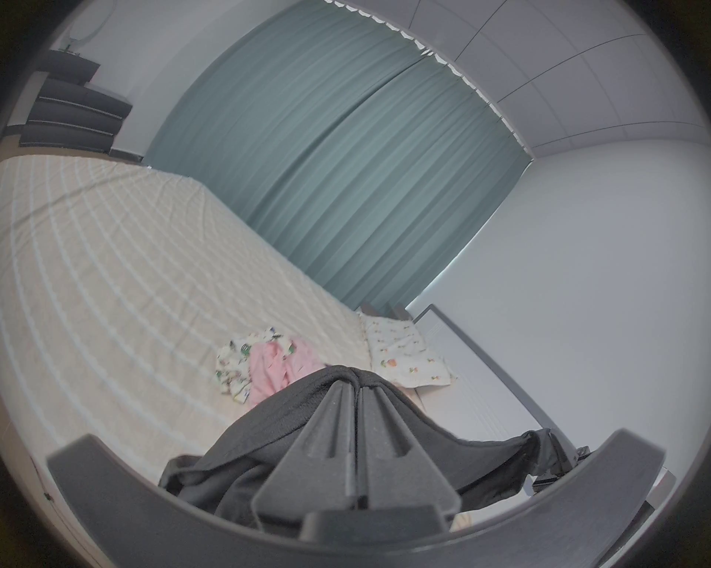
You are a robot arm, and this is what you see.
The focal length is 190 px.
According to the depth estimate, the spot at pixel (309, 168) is 1.44 m from the camera.
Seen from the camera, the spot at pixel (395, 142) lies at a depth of 1.41 m.
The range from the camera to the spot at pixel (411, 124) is 1.36 m.
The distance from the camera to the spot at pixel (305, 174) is 1.45 m.
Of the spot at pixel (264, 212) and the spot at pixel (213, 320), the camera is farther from the spot at pixel (264, 212).
